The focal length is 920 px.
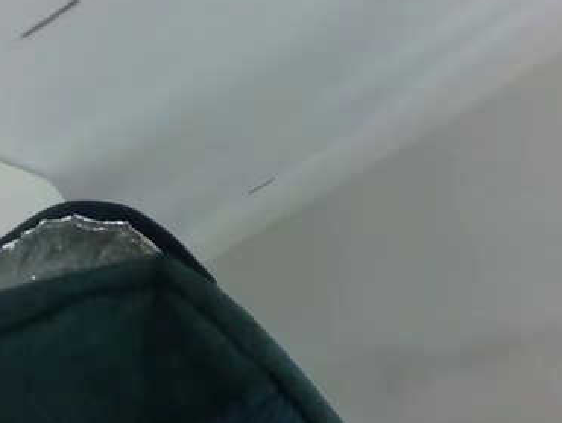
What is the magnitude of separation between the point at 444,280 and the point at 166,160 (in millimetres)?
626

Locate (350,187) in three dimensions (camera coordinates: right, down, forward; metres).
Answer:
(0.106, -0.036, 1.444)

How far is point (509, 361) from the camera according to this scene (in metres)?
1.424

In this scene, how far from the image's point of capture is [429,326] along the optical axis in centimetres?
143.3

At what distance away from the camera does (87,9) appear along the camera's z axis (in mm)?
586

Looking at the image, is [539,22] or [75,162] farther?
[539,22]

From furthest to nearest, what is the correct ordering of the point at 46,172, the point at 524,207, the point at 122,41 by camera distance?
the point at 524,207 → the point at 46,172 → the point at 122,41

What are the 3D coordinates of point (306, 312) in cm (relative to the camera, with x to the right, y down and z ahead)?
(3.9, 15.8, 144.8)

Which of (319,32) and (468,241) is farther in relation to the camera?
(468,241)

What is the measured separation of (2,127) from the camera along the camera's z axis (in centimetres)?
67.6

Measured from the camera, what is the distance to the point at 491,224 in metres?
1.425

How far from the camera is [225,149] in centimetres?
101.5

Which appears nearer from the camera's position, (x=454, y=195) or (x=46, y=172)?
(x=46, y=172)

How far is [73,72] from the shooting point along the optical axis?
65.5 cm

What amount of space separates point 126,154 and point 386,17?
0.901 ft

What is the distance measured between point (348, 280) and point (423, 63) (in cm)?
44.7

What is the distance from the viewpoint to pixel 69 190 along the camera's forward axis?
0.878 m

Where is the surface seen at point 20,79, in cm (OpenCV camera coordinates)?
(-17.7, -9.0, 62.3)

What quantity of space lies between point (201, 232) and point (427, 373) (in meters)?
0.424

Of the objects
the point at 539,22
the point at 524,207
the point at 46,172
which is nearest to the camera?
the point at 46,172

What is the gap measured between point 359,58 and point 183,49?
290 millimetres

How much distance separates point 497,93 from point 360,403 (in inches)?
20.05

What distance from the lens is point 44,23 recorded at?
57.3 centimetres
